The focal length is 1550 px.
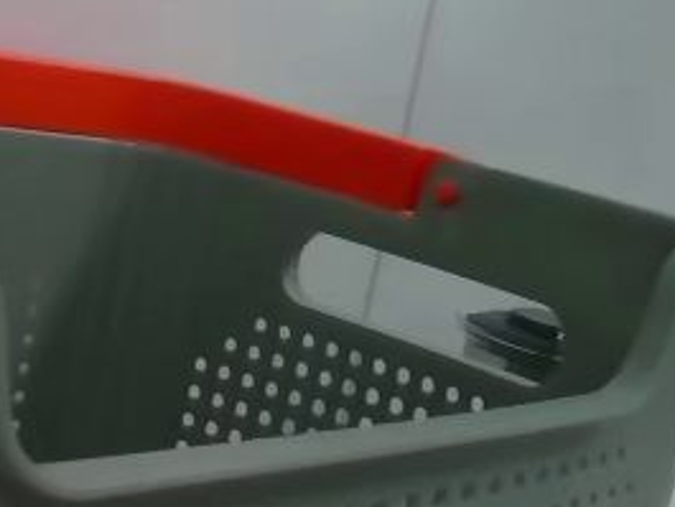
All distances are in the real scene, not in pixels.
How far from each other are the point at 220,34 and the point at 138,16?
4.2cm

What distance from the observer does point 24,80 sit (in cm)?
52.0

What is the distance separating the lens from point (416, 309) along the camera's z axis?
29.59 inches

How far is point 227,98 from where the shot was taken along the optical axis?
54.9cm

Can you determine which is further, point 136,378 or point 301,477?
point 136,378

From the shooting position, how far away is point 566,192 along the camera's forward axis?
1.538ft

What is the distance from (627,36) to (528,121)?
0.092 meters

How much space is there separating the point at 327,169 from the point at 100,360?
10.8 cm

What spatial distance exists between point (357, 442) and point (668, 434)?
14.9 centimetres

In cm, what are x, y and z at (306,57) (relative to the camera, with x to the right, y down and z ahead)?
(-1.3, -8.2, 64.6)

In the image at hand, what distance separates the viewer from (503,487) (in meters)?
0.331

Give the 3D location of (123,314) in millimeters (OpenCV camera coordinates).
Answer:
(-75, 22, 559)

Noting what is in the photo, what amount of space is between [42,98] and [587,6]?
356mm

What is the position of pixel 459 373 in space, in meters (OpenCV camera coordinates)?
(0.039, 0.039, 0.499)

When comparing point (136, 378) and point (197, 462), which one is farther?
point (136, 378)

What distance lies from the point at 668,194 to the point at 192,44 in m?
0.400

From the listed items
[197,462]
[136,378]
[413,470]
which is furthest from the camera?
[136,378]

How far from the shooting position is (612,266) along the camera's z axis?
456mm

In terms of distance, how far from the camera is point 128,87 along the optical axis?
54.7cm

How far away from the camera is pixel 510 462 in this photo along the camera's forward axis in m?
0.330

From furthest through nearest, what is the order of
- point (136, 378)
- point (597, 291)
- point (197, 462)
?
point (136, 378), point (597, 291), point (197, 462)

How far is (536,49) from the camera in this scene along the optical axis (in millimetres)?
767
